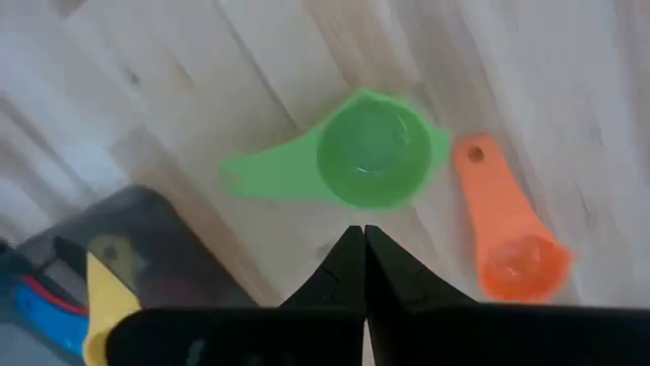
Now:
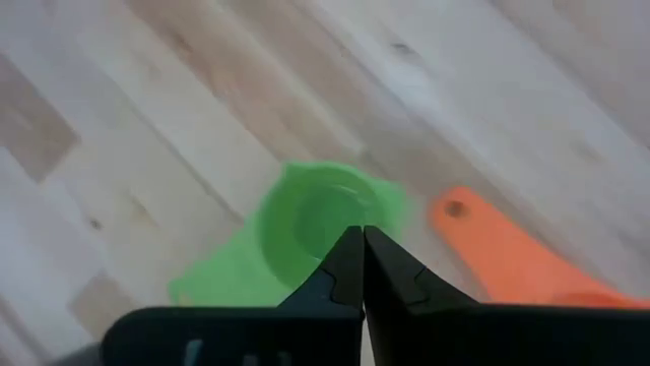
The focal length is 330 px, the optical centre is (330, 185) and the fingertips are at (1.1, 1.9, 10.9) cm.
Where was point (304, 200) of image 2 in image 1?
[361, 123]
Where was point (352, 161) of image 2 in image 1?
[407, 89]
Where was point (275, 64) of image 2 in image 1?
out of view
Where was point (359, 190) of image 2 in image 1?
[409, 129]
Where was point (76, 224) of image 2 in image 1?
[111, 74]
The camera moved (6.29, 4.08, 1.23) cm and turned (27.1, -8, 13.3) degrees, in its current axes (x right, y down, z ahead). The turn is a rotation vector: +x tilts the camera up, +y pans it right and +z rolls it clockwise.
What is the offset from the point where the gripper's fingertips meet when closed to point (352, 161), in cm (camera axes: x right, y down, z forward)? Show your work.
Match in image 1: (407, 89)
Lens distortion: small
Corrected for the turn = (407, 89) rotated by (-27.1, 8, -13.3) degrees = (448, 226)
Parallax in x = 448 − 352 = 96 px
Pixels from centre = 448 − 330 = 118 px
Depth = (focal length × move right − pixels from centre × move ahead) ÷ parallax = (330 × 6.29 − 118 × 1.23) ÷ 96 = (2075.7 − 145.14) ÷ 96 = 1930.56 ÷ 96 = 20.1 cm
Right of the camera = (x − centre x) × depth ÷ focal length = (352 − 330) × 20.1 ÷ 330 = 1.3 cm
Down from the camera = (y − centre y) × depth ÷ focal length = (161 − 185) × 20.1 ÷ 330 = -1.5 cm
Offset = (right, down, depth) − fingertips = (1.3, -1.5, 20.1) − (1.1, 1.9, 10.9) = (0.2, -3.4, 9.2) cm
Between the fingers? no
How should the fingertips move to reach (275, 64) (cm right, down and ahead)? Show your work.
Match in image 1: out of view, so can't triangulate
Depth ≈ 20.9 cm
Right of the camera = (x − centre x) × depth ÷ focal length = (275 − 330) × 20.9 ÷ 330 = -3.5 cm
Down from the camera = (y − centre y) × depth ÷ focal length = (64 − 185) × 20.9 ÷ 330 = -7.7 cm
Offset = (right, down, depth) − fingertips = (-3.5, -7.7, 20.9) − (1.1, 1.9, 10.9) = (-4.6, -9.6, 10.0) cm
Between the fingers? no
